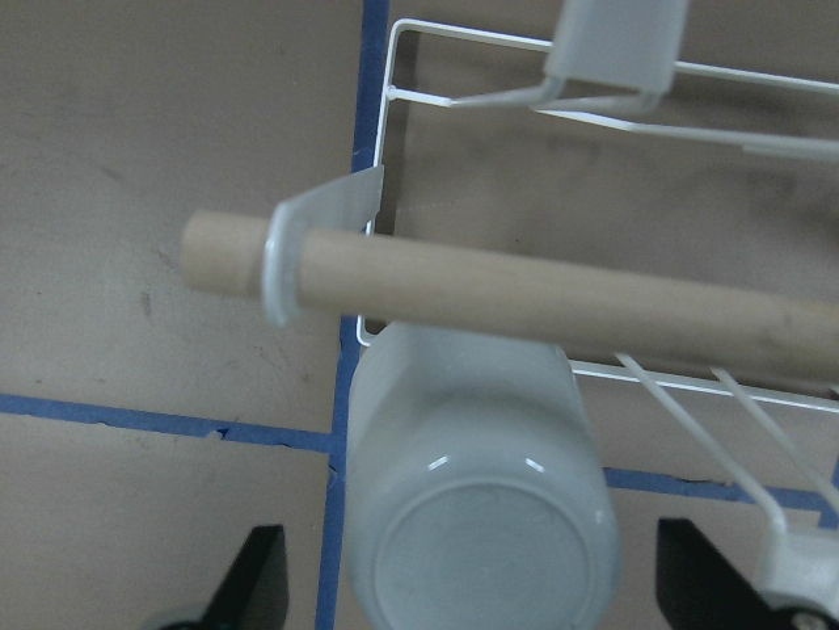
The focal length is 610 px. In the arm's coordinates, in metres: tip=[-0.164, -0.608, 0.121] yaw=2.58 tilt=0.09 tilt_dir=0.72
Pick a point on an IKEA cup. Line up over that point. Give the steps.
IKEA cup: pixel (480, 525)
Going straight down, the gripper lands at: (467, 536)
Gap right in the picture: about 0.002 m
Gap up in the picture: about 0.024 m
Picture right, in the arm's axes = (cos(yaw), sin(yaw)) = (cos(2.58), sin(2.58)) = (-0.846, 0.533)
Picture up, in the arm's axes = (-sin(yaw), cos(yaw)) = (-0.533, -0.846)
Move = gap right * picture right + gap up * picture up = 0.002 * (-0.846, 0.533) + 0.024 * (-0.533, -0.846) = (-0.014, -0.019) m
Target = tip + move = (-0.164, -0.608) + (-0.014, -0.019) = (-0.178, -0.627) m
Length of the move = sqrt((-0.014)^2 + (-0.019)^2) = 0.024 m
Lined up before moving (within 0.02 m)? 0.024 >= 0.02, so no
